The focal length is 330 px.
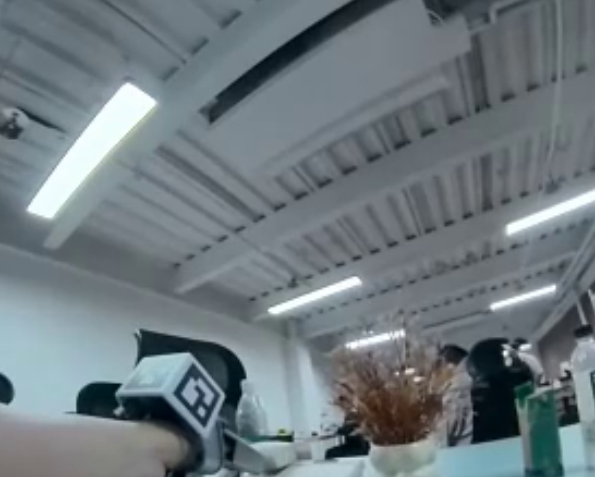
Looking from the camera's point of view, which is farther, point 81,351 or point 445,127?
point 445,127

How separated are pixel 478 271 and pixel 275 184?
12.570 ft

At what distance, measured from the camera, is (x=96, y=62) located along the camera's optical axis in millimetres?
1943

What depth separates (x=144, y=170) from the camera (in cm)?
267.3

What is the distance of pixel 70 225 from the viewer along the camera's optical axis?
7.924ft

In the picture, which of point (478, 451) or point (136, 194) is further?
point (136, 194)

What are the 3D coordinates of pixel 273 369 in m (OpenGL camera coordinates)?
(-0.306, -1.996, -4.873)

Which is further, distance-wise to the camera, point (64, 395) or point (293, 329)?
point (293, 329)

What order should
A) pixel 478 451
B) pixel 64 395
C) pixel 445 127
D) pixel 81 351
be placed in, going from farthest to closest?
pixel 445 127, pixel 81 351, pixel 64 395, pixel 478 451

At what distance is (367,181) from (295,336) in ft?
9.292

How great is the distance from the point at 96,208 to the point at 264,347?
326.3 centimetres

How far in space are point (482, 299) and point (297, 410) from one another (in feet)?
11.567

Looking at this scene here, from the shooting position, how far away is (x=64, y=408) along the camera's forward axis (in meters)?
2.084

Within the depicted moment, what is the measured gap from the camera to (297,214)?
3.570 meters

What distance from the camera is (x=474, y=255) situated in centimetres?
537.2

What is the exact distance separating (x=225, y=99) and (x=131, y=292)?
90.54 inches

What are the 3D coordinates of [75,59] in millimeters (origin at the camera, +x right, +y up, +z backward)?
(-1332, 1295, -1865)

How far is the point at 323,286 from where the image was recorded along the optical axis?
4.811m

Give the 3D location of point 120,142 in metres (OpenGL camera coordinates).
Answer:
(-0.949, 0.597, -1.742)

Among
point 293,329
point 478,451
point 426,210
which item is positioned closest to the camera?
point 478,451

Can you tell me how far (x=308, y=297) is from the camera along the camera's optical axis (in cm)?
480.5

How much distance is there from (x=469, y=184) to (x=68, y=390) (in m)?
4.876

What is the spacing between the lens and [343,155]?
3303 mm
